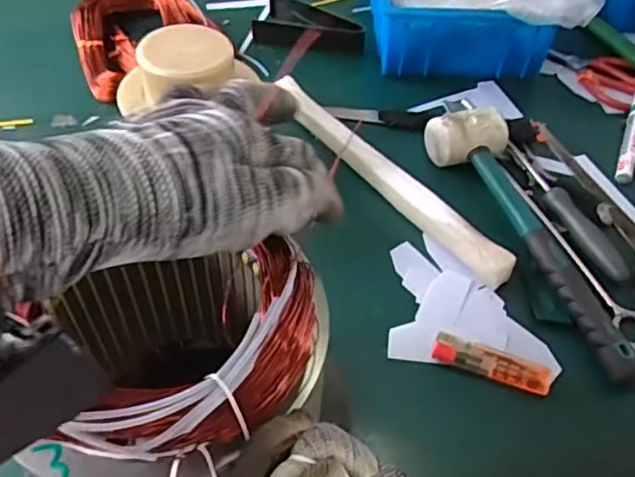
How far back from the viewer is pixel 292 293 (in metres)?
0.271

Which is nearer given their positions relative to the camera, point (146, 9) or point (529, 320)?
point (529, 320)

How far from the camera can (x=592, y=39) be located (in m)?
0.719

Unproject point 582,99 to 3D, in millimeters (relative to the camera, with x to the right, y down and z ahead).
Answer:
(292, -153, 645)

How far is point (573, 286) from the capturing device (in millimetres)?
460

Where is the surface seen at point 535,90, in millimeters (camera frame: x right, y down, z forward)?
(249, -168, 671)

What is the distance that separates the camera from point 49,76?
0.674 meters

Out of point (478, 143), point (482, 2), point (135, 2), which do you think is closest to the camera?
point (478, 143)

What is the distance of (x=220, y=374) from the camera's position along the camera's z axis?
0.795ft

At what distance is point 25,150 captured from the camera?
177 millimetres

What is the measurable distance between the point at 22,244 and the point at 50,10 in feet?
2.204

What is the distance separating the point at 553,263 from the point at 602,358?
0.271 feet

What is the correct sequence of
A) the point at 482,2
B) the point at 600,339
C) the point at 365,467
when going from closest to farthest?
the point at 365,467
the point at 600,339
the point at 482,2

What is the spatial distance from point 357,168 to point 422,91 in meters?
0.194

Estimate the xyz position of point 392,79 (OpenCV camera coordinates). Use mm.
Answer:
(89, -186, 703)

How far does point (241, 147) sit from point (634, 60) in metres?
0.610

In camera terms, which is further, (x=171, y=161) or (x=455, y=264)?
(x=455, y=264)

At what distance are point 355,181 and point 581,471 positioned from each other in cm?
34.4

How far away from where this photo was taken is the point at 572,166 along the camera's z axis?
58.0 centimetres

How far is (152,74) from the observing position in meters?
0.463

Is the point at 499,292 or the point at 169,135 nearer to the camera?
the point at 169,135

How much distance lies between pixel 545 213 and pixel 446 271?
4.43 inches

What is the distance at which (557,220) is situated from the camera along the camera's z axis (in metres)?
0.517
